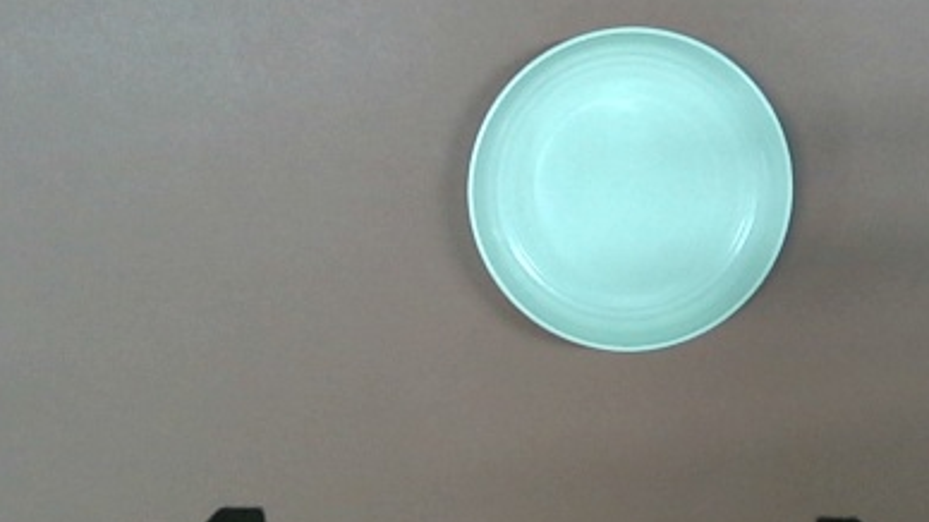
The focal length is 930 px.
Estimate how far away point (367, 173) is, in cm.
54.7
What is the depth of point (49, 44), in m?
0.533
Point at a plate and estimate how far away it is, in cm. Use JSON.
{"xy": [630, 171], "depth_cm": 54.6}
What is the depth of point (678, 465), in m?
0.576
